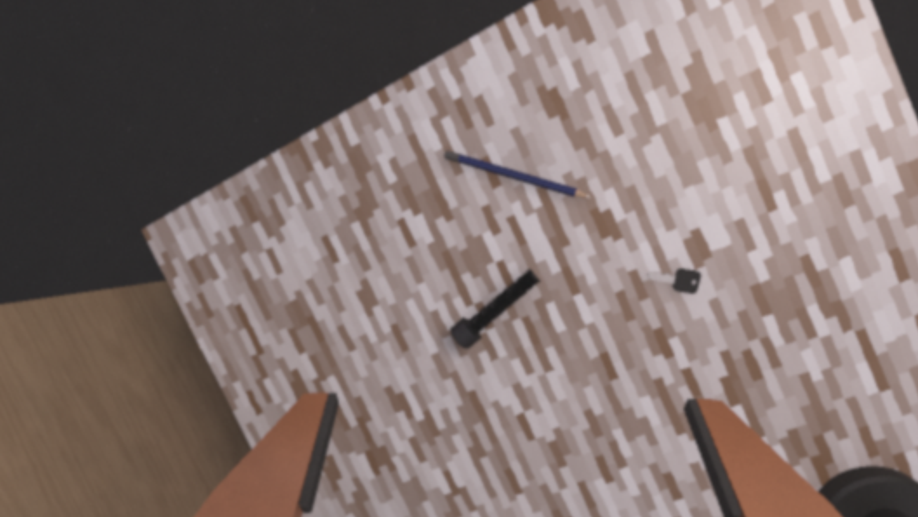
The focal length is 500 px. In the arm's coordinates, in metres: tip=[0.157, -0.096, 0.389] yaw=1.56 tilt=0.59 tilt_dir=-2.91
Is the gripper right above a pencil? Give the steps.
Pencil: at (513, 174)
Spot straight below the gripper: (540, 275)
Error right in the image ≈ -0.025 m
Error up in the image ≈ 0.083 m
Image right, in the arm's axes = (cos(yaw), sin(yaw)) = (cos(1.56), sin(1.56)) = (0.011, 1.000)
Image up, in the arm's axes = (-sin(yaw), cos(yaw)) = (-1.000, 0.011)
Move = error right * image right + error up * image up = -0.025 * (0.011, 1.000) + 0.083 * (-1.000, 0.011) = (-0.083, -0.024) m
New position = tip + move = (0.157, -0.096) + (-0.083, -0.024) = (0.074, -0.120) m
Length of the move = sqrt((-0.083)^2 + (-0.024)^2) = 0.086 m
Lined up (within 0.02 m)? 0.086 >= 0.02, so no
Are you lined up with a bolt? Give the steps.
Bolt: at (492, 310)
Spot straight below the gripper: (540, 275)
Error right in the image ≈ -0.039 m
Error up in the image ≈ -0.030 m
Image right, in the arm's axes = (cos(yaw), sin(yaw)) = (cos(1.56), sin(1.56)) = (0.011, 1.000)
Image up, in the arm's axes = (-sin(yaw), cos(yaw)) = (-1.000, 0.011)
Move = error right * image right + error up * image up = -0.039 * (0.011, 1.000) + (-0.030) * (-1.000, 0.011) = (0.030, -0.039) m
New position = tip + move = (0.157, -0.096) + (0.030, -0.039) = (0.187, -0.135) m
Length of the move = sqrt(0.030^2 + (-0.039)^2) = 0.049 m
Lined up (within 0.02 m)? 0.049 >= 0.02, so no
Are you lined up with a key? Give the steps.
Key: at (680, 279)
Spot straight below the gripper: (540, 275)
Error right in the image ≈ 0.113 m
Error up in the image ≈ -0.001 m
Image right, in the arm's axes = (cos(yaw), sin(yaw)) = (cos(1.56), sin(1.56)) = (0.011, 1.000)
Image up, in the arm's axes = (-sin(yaw), cos(yaw)) = (-1.000, 0.011)
Move = error right * image right + error up * image up = 0.113 * (0.011, 1.000) + (-0.001) * (-1.000, 0.011) = (0.002, 0.113) m
New position = tip + move = (0.157, -0.096) + (0.002, 0.113) = (0.159, 0.017) m
Length of the move = sqrt(0.002^2 + 0.113^2) = 0.113 m
Lined up (within 0.02 m)? 0.113 >= 0.02, so no
